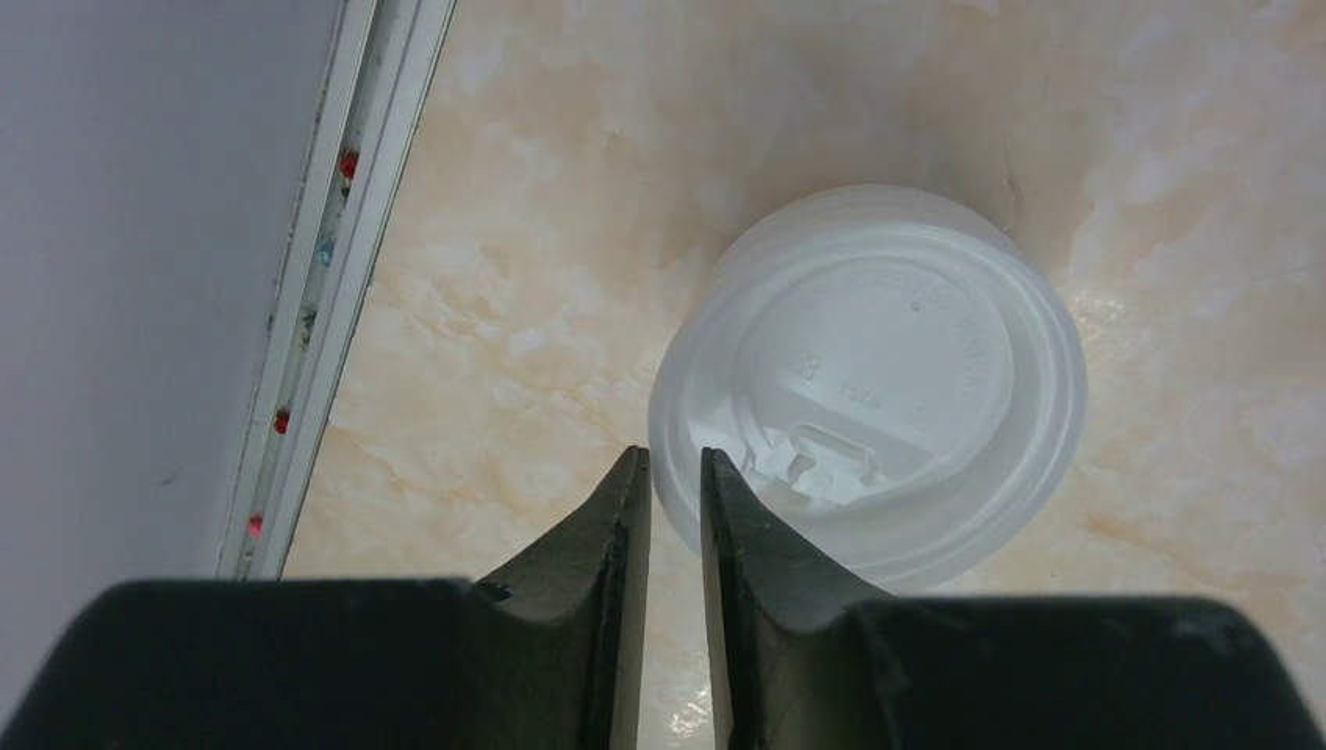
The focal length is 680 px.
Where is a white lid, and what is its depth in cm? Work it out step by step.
Position in the image: (876, 371)
Endpoints: (673, 343), (1079, 426)
Size in pixels = sqrt((1079 - 673)**2 + (426 - 343)**2) = 414 px
Actual size ~ 9.1 cm
Distance = focal length * actual size / size in pixels = 680 * 9.1 / 414 = 14.9 cm
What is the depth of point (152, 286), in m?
0.221
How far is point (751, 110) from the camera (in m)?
0.174
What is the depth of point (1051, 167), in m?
0.166
